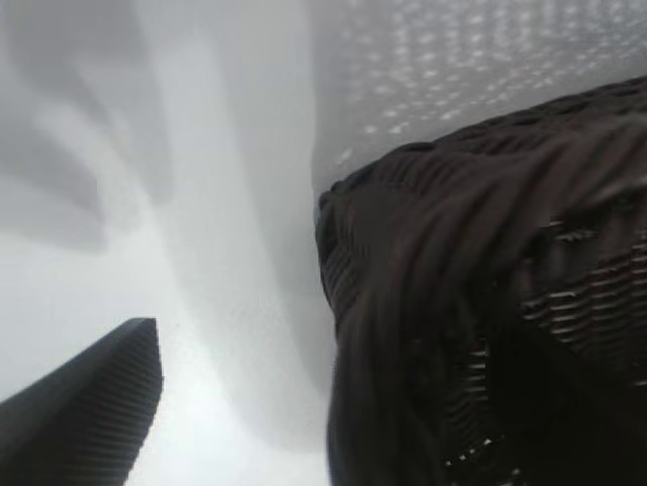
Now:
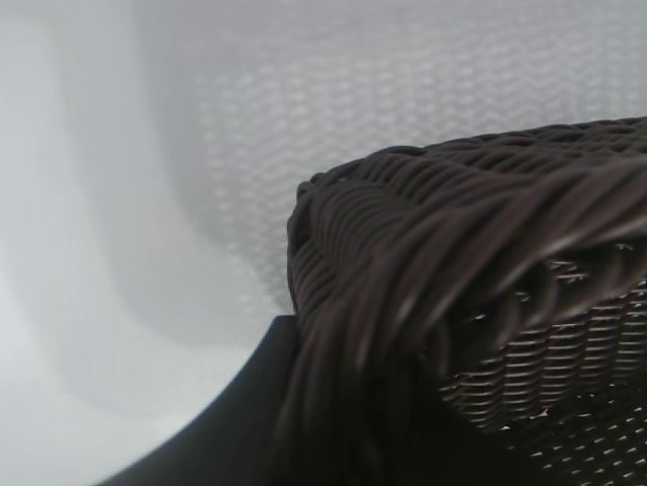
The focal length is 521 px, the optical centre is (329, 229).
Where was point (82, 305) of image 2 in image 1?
[156, 97]
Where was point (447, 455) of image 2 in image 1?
on the gripper
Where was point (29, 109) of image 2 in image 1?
out of view
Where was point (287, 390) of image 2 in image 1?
on the gripper
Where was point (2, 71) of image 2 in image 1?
out of view
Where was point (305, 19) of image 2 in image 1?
out of view
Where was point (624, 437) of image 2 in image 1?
out of view
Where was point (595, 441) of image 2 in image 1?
out of view
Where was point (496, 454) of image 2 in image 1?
on the gripper
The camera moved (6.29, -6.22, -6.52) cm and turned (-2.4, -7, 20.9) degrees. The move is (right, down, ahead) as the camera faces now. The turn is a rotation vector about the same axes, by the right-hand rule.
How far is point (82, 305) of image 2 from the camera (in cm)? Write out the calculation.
Same point in image 1: (156, 97)
Lens distortion: small
Without the rotation = (156, 97) rotated by (2.4, 7, -20.9) degrees = (184, 137)
Parallax in y = 137 - 305 = -168 px
Pixels from centre = 137 - 229 = -92 px
Depth = (focal length * move down - pixels from centre * move ahead) / parallax = (521 * (-6.22) - (-92) * (-6.52)) / (-168) = (-3240.62 - 599.84) / (-168) = -3840.46 / (-168) = 22.9 cm
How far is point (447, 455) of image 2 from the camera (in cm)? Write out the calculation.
Same point in image 1: it moves with the camera, so can't triangulate
Depth by eye ≈ 6.5 cm
